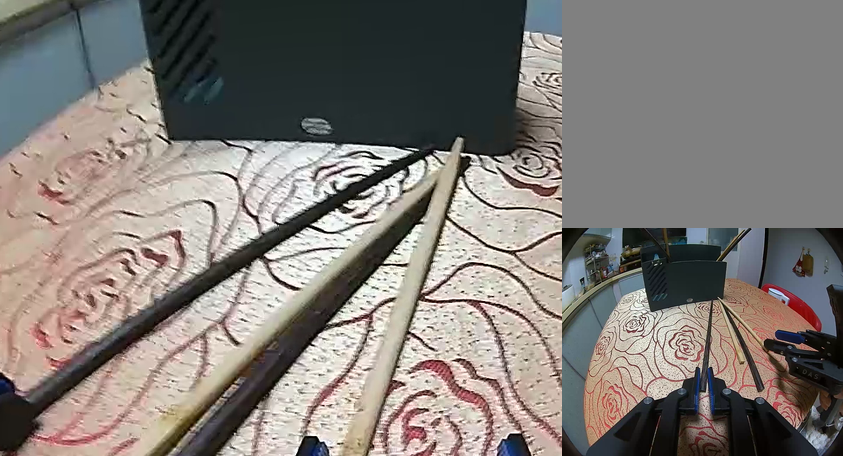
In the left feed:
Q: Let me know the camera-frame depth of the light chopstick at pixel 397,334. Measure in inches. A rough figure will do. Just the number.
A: 7
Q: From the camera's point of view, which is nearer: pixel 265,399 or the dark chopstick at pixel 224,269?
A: pixel 265,399
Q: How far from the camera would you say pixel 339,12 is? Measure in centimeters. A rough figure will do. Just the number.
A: 25
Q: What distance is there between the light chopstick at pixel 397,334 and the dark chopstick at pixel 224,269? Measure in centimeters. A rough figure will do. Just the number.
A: 7
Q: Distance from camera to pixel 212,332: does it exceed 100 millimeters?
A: yes
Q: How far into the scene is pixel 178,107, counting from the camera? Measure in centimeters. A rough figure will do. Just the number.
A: 32
